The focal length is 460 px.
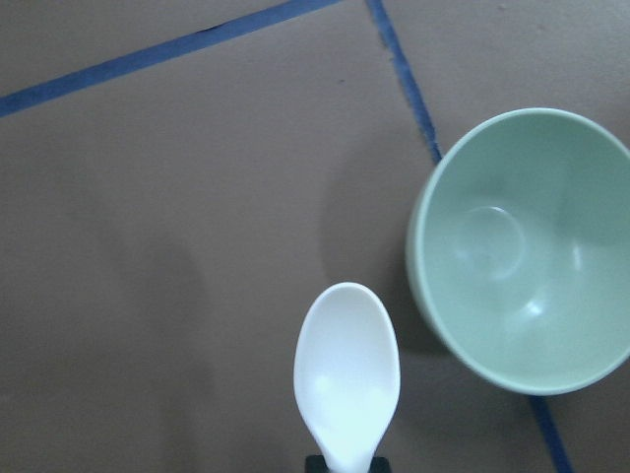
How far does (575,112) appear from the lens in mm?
292

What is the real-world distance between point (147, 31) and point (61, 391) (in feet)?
0.635

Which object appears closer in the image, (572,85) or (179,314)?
(179,314)

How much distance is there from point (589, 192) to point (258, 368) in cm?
20.3

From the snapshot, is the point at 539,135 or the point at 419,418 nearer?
the point at 539,135

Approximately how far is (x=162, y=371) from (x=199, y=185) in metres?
0.099

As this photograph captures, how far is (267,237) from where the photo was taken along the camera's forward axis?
25.1 cm

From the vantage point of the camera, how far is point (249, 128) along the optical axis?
25.4cm

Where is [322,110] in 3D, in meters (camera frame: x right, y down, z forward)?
(0.004, -0.073, 0.262)

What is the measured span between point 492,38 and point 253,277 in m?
0.209

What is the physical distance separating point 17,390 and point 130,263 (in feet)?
0.266

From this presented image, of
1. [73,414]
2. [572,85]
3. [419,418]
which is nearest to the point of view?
[73,414]

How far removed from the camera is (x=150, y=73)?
247mm

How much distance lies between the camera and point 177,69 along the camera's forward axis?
0.820ft

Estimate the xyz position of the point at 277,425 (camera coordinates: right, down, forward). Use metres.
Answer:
(-0.020, 0.099, 0.244)

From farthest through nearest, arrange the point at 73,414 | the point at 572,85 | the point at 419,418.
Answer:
the point at 572,85, the point at 419,418, the point at 73,414

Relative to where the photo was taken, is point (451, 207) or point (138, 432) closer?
point (138, 432)

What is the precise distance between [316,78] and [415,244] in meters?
0.119

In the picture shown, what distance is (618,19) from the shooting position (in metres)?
0.304

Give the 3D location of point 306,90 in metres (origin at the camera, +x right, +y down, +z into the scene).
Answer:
(-0.005, -0.085, 0.262)

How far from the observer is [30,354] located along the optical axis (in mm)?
226

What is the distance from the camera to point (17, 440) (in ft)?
0.729

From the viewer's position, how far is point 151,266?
0.239m
